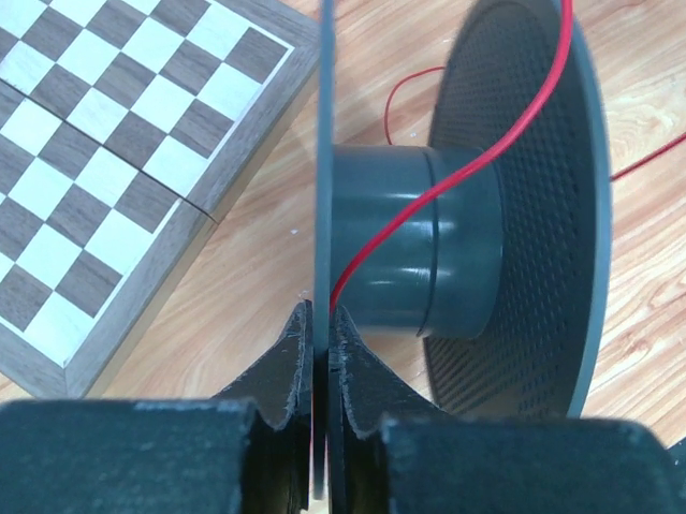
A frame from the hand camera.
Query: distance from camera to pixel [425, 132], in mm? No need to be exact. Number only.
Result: 316
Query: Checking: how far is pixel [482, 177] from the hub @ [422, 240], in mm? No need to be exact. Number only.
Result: 30
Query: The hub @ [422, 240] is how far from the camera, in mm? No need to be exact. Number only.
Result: 162
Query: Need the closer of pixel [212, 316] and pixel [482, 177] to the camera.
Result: pixel [482, 177]
